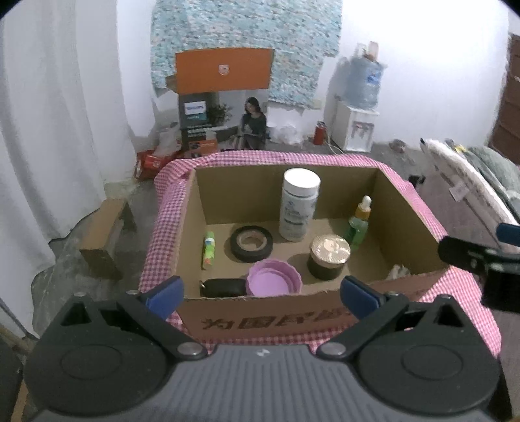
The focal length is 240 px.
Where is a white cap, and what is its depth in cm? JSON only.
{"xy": [301, 182], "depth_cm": 34.4}
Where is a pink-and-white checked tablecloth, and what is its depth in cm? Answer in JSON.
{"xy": [162, 208], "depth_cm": 43.7}
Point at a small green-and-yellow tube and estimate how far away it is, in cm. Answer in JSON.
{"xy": [208, 249], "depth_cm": 36.9}
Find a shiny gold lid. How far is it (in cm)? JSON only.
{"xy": [329, 256], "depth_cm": 33.7}
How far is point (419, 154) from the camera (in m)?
1.868
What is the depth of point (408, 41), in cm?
126.9
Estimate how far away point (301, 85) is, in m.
1.582
